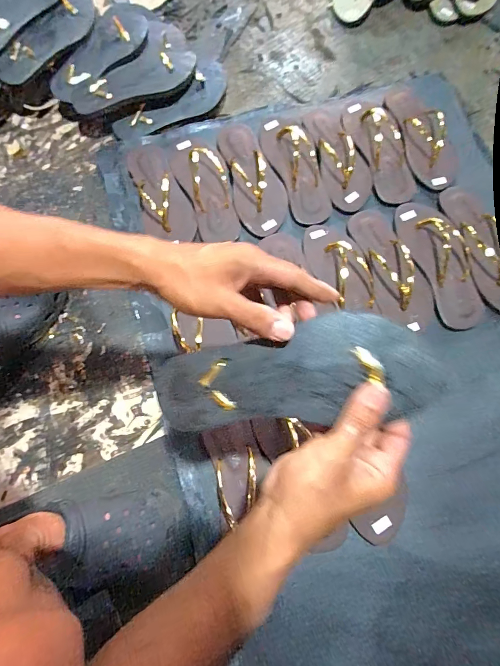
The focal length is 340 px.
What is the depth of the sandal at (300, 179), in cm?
61.6
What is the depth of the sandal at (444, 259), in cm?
57.2
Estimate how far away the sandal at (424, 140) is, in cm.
64.6
